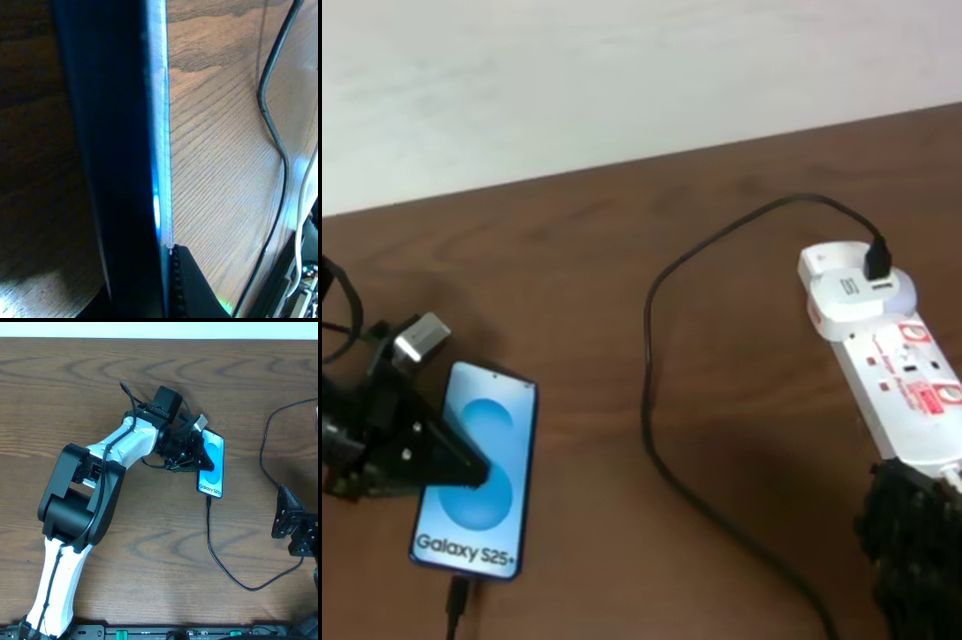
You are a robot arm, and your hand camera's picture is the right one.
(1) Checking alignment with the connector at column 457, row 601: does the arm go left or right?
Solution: Left.
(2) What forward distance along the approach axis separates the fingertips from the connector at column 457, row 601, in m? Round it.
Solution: 0.20 m.
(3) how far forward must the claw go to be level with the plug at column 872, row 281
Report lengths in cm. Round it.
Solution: 32 cm.
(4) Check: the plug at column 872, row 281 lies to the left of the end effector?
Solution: No.
